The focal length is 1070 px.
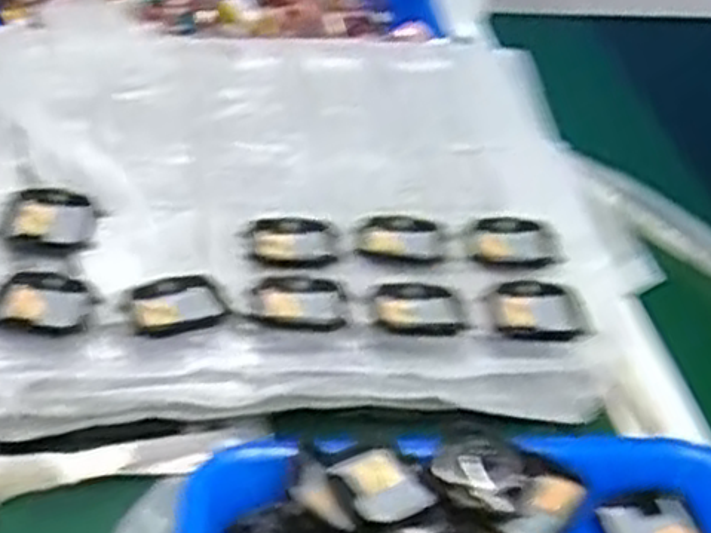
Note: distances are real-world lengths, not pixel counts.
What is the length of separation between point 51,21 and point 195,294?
0.834 ft

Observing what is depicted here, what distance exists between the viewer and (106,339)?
1.545 feet

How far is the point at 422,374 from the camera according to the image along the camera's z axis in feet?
1.612

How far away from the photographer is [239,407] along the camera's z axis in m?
0.483

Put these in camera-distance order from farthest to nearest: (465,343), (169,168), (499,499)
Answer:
(169,168) > (465,343) > (499,499)

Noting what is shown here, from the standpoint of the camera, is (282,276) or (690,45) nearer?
(282,276)

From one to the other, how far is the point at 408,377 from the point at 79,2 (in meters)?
0.348

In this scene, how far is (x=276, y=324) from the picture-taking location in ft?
1.583

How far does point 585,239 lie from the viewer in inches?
21.65

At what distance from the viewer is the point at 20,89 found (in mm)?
605

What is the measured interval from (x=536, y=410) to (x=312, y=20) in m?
0.326

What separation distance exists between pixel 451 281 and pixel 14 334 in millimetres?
206

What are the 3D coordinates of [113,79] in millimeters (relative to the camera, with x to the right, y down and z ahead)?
(-141, -109, 622)

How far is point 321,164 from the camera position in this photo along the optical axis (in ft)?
1.925

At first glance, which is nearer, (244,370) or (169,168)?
(244,370)

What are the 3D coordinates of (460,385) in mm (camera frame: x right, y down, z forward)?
(49, 55, 493)

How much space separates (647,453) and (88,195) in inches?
11.44

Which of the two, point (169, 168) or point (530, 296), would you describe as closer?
point (530, 296)

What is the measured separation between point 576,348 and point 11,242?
10.72 inches

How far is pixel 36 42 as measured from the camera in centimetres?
63.3

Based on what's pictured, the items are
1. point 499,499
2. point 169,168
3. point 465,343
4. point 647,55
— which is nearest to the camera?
point 499,499

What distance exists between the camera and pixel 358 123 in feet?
2.020

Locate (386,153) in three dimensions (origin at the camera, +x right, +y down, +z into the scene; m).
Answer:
(0.017, -0.063, 0.596)
